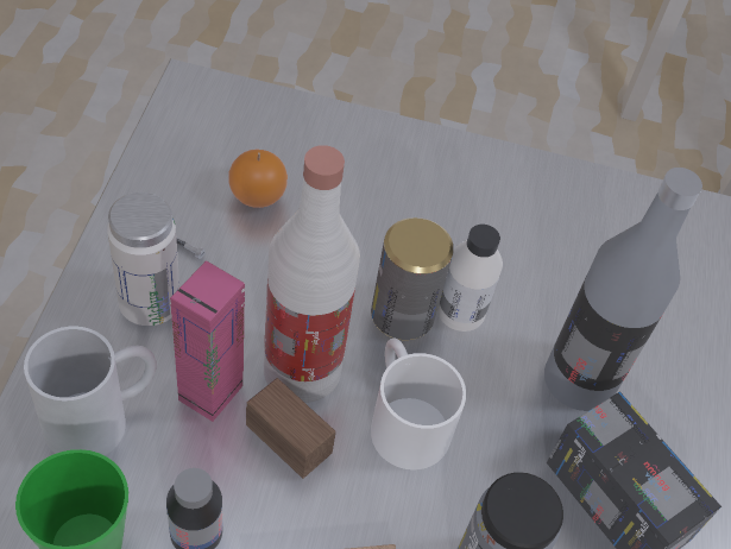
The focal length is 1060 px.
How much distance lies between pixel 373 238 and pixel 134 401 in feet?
1.018

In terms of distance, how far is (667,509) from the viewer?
89.7 centimetres

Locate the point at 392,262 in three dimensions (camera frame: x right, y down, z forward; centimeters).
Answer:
(2.5, -1.1, 97.7)

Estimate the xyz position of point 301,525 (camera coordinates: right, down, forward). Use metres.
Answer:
(-0.057, 0.224, 0.939)

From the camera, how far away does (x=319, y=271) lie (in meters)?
0.856

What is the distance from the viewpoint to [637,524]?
90.7 centimetres

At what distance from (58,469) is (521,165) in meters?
0.630

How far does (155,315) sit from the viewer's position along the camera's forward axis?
102.8cm

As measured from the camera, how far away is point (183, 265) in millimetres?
1094

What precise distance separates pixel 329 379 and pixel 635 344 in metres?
0.284

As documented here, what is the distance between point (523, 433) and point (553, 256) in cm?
22.6

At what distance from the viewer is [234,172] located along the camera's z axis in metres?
1.115

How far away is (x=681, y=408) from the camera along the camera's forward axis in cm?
105.3

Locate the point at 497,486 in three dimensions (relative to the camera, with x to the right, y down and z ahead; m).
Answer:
(0.104, 0.168, 0.830)

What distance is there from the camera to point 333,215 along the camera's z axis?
829 mm

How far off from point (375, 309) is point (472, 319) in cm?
9.9

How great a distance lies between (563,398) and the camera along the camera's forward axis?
40.77 inches
